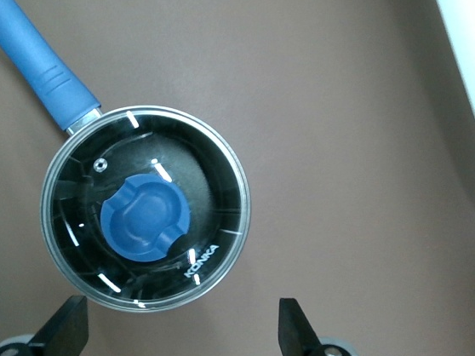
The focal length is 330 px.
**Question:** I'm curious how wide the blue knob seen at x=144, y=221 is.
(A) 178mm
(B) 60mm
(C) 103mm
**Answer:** B

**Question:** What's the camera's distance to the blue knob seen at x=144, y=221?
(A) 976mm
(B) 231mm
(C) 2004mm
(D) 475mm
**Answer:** B

